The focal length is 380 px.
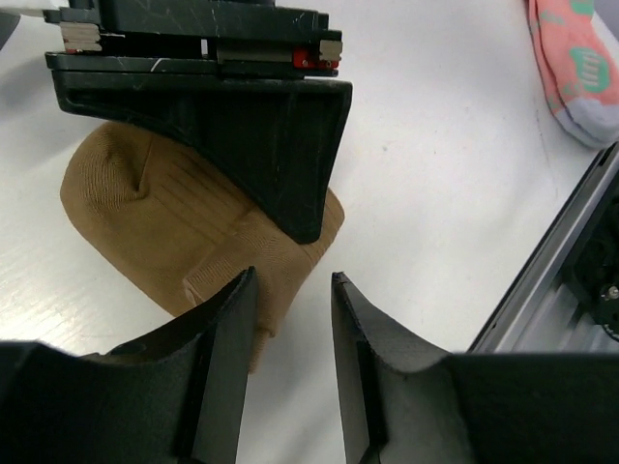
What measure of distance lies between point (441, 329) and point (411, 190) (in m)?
0.10

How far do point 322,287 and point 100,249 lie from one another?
0.383 ft

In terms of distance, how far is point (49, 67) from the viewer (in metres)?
0.11

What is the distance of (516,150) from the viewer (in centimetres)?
32.2

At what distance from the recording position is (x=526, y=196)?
31.1cm

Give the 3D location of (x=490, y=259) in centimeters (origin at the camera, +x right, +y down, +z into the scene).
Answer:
(13.4, 1.8, 27.7)

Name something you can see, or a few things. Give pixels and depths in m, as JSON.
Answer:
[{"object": "tan sock", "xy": [145, 222], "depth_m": 0.183}]

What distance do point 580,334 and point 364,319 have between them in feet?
0.92

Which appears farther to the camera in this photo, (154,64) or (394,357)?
(154,64)

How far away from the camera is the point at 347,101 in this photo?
14.8 centimetres

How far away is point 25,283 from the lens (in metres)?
0.17

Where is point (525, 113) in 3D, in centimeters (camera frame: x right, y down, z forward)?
(19.8, -11.0, 34.1)

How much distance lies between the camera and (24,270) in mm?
167

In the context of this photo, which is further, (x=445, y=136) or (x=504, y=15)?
(x=504, y=15)

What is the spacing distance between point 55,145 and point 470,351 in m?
0.27

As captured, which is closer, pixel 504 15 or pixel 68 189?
pixel 68 189

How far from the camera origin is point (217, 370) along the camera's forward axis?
0.09m

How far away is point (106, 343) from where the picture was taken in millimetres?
172
